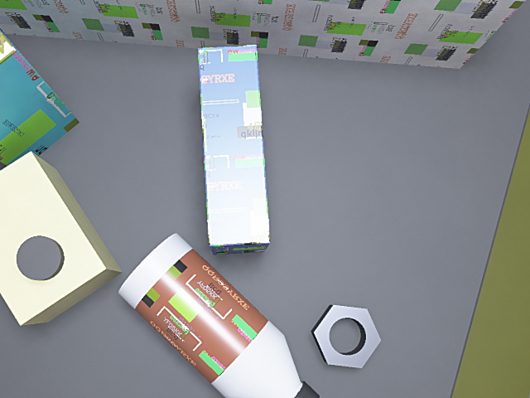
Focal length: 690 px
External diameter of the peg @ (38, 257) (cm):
2.7
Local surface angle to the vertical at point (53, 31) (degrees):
0
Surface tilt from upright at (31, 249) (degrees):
90
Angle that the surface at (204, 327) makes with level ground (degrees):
6
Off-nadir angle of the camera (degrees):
9
